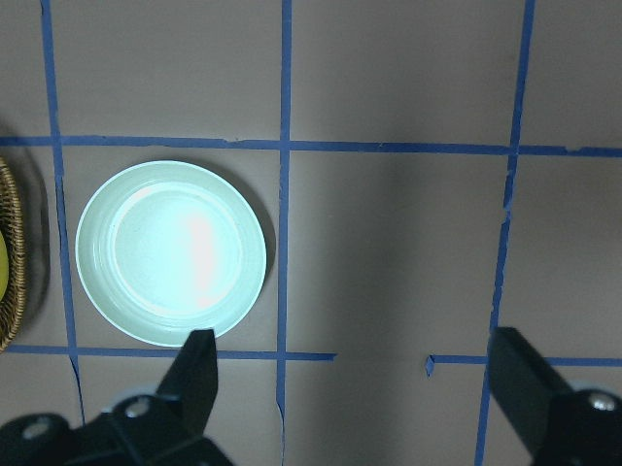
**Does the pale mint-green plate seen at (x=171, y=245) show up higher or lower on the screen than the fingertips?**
Higher.

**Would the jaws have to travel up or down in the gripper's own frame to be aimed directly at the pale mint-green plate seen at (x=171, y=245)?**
down

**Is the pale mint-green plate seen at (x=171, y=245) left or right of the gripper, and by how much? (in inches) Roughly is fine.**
7 left

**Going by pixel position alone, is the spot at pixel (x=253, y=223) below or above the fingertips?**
Above.

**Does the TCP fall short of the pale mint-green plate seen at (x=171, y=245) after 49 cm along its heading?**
No.

